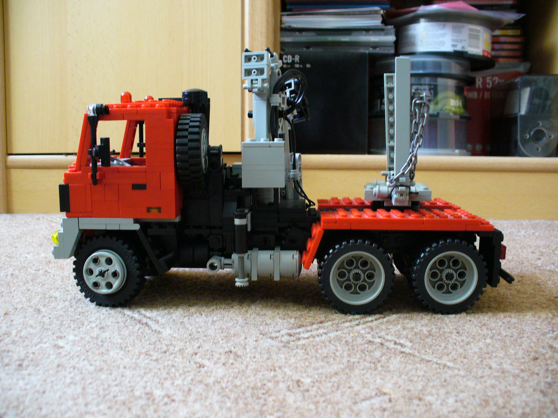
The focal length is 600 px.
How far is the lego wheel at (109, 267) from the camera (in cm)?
35.3
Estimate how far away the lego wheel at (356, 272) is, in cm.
34.2
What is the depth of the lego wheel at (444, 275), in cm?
34.0
